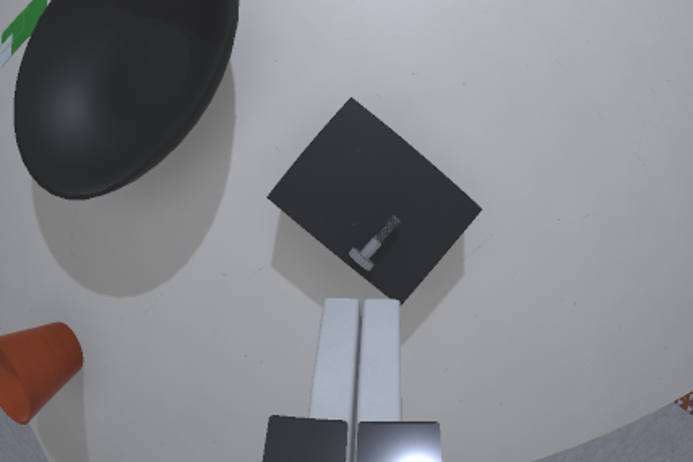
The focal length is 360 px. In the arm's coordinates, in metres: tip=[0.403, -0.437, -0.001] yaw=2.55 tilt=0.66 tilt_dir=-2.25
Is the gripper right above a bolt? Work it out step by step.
Bolt: pixel (372, 245)
Where the gripper would land if it went straight down: (364, 268)
Gap right in the picture: about 0.005 m
Gap up in the picture: about 0.021 m
Picture right, in the arm's axes = (cos(yaw), sin(yaw)) = (cos(2.55), sin(2.55)) = (-0.830, 0.558)
Picture up, in the arm's axes = (-sin(yaw), cos(yaw)) = (-0.558, -0.830)
Move = gap right * picture right + gap up * picture up = 0.005 * (-0.830, 0.558) + 0.021 * (-0.558, -0.830) = (-0.016, -0.015) m
New position = tip + move = (0.403, -0.437) + (-0.016, -0.015) = (0.387, -0.452) m
Length of the move = sqrt((-0.016)^2 + (-0.015)^2) = 0.022 m
Lined up (within 0.02 m)? 0.022 >= 0.02, so no
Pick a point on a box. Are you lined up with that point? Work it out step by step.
Box: pixel (367, 196)
Where the gripper would land if it went straight down: (364, 268)
Gap right in the picture: about 0.002 m
Gap up in the picture: about 0.046 m
Picture right, in the arm's axes = (cos(yaw), sin(yaw)) = (cos(2.55), sin(2.55)) = (-0.830, 0.558)
Picture up, in the arm's axes = (-sin(yaw), cos(yaw)) = (-0.558, -0.830)
Move = gap right * picture right + gap up * picture up = 0.002 * (-0.830, 0.558) + 0.046 * (-0.558, -0.830) = (-0.027, -0.037) m
New position = tip + move = (0.403, -0.437) + (-0.027, -0.037) = (0.376, -0.474) m
Length of the move = sqrt((-0.027)^2 + (-0.037)^2) = 0.046 m
Lined up (within 0.02 m)? 0.046 >= 0.02, so no
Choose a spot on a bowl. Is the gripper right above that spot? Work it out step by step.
Bowl: pixel (125, 60)
Where the gripper would land if it went straight down: (364, 268)
Gap right in the picture: about -0.193 m
Gap up in the picture: about 0.161 m
Picture right, in the arm's axes = (cos(yaw), sin(yaw)) = (cos(2.55), sin(2.55)) = (-0.830, 0.558)
Picture up, in the arm's axes = (-sin(yaw), cos(yaw)) = (-0.558, -0.830)
Move = gap right * picture right + gap up * picture up = -0.193 * (-0.830, 0.558) + 0.161 * (-0.558, -0.830) = (0.070, -0.241) m
New position = tip + move = (0.403, -0.437) + (0.070, -0.241) = (0.473, -0.678) m
Length of the move = sqrt(0.070^2 + (-0.241)^2) = 0.251 m
Lined up (within 0.02 m)? 0.251 >= 0.02, so no
